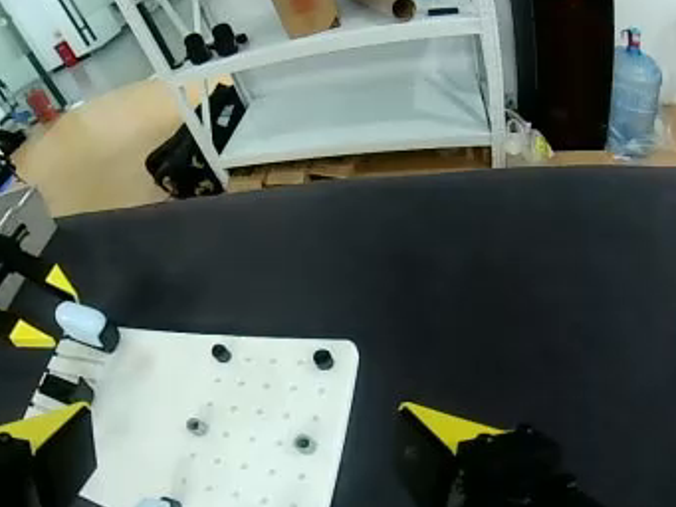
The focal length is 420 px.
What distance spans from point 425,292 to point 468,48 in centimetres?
161.4

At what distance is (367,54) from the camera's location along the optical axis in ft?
5.548

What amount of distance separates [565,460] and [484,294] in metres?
0.136

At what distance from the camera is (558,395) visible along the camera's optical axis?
23.5 cm

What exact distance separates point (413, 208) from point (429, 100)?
1.332m

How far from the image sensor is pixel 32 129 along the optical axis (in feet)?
12.088

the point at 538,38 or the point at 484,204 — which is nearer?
the point at 484,204

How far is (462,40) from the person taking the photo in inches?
60.85

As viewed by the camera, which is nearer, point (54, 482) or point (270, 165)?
point (54, 482)

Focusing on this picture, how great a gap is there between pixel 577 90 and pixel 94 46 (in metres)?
3.874

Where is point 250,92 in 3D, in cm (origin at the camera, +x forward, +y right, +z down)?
(193.2, -40.5, -80.2)

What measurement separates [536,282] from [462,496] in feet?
0.845

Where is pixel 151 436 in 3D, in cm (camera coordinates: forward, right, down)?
(26.8, -13.3, 13.8)

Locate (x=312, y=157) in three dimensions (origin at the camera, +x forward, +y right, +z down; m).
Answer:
(1.559, -0.091, -0.363)

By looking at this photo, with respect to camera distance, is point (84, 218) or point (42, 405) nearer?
point (42, 405)

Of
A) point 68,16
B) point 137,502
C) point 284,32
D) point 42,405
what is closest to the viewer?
point 137,502

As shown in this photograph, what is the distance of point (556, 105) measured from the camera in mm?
1290

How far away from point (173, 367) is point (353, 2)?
1.472 metres

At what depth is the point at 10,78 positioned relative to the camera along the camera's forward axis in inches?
117.71

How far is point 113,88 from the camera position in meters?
3.499

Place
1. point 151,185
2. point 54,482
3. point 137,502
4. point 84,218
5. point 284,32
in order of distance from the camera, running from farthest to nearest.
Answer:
1. point 151,185
2. point 284,32
3. point 84,218
4. point 137,502
5. point 54,482

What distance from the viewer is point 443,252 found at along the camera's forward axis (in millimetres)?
333

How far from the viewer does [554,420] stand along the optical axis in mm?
225
